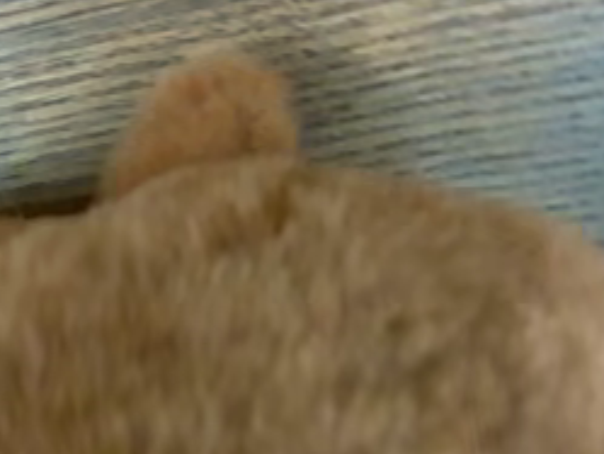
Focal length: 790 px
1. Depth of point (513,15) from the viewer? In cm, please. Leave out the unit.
10.6
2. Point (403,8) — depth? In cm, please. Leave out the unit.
10.4
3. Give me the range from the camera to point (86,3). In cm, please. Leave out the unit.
9.9
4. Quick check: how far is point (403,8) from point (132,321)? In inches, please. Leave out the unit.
2.1
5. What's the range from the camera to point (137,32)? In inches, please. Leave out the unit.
4.0
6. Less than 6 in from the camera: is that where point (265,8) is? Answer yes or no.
Yes
